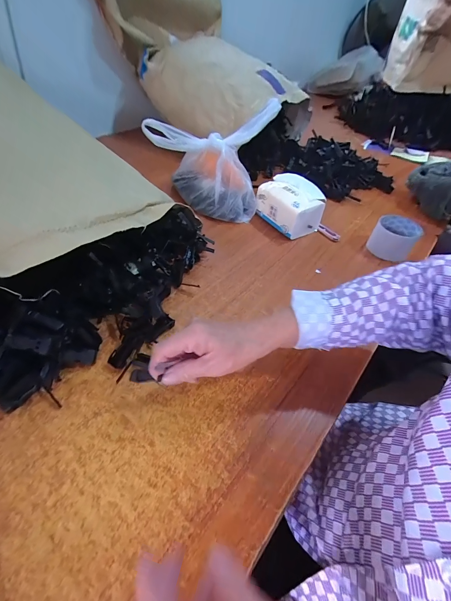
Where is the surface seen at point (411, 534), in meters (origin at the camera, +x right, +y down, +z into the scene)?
(0.132, 0.167, 0.194)

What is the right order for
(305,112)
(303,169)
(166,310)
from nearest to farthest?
(166,310) < (303,169) < (305,112)

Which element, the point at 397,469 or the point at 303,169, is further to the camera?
the point at 303,169

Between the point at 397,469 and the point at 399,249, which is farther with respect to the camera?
the point at 399,249

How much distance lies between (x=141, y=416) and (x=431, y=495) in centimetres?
28.6

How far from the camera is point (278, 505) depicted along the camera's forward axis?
28.6 centimetres

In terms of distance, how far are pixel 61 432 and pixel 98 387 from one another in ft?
0.198

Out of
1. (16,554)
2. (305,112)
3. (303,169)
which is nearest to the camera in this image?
(16,554)

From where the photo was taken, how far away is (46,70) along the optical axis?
2.680 ft

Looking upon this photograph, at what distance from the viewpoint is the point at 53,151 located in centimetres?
54.8

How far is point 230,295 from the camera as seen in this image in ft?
1.569

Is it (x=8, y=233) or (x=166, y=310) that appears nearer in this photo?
(x=166, y=310)

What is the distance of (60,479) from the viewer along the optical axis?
0.937 feet

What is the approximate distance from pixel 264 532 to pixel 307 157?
0.843 m

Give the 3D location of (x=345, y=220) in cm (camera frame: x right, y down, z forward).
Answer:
(29.6, -19.8, 67.3)

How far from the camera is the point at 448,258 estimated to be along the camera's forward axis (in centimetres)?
28.9

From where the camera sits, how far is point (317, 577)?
0.919ft

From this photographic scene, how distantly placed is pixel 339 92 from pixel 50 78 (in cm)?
139.8

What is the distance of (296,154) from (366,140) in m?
0.424

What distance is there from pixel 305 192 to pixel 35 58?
0.895 metres

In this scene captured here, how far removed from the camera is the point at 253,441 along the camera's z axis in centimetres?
32.6

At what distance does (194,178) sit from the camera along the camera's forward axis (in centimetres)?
65.2

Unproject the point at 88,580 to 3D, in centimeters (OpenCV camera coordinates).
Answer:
(-12.0, 24.6, 23.9)
